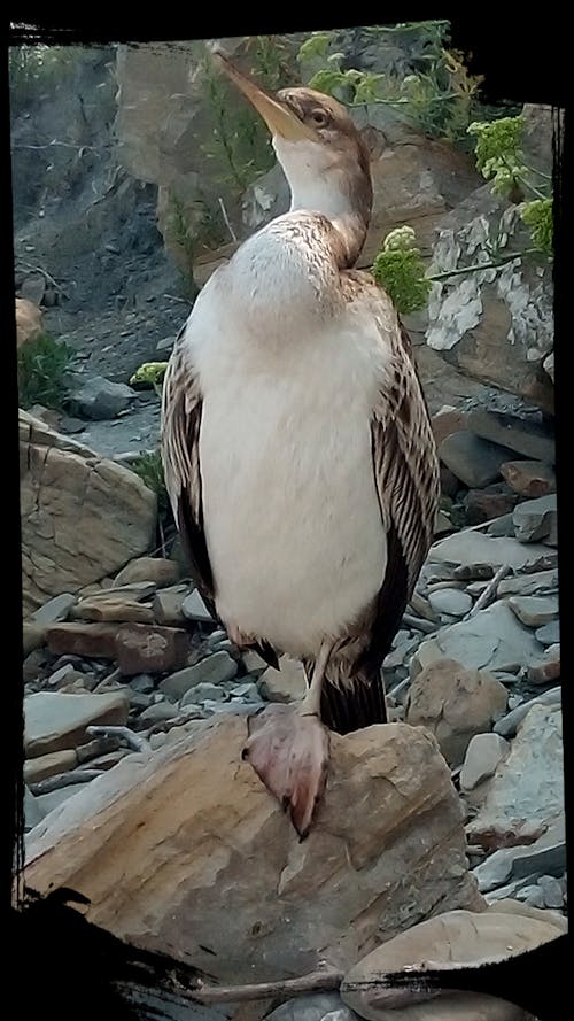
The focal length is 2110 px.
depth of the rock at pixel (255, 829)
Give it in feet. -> 5.5
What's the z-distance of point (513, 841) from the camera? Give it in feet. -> 5.6
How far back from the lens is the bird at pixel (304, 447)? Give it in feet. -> 5.4
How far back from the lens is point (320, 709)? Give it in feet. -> 5.7
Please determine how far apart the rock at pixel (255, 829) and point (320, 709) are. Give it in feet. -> 0.4
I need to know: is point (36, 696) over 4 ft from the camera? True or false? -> true
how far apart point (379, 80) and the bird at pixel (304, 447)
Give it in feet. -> 1.0
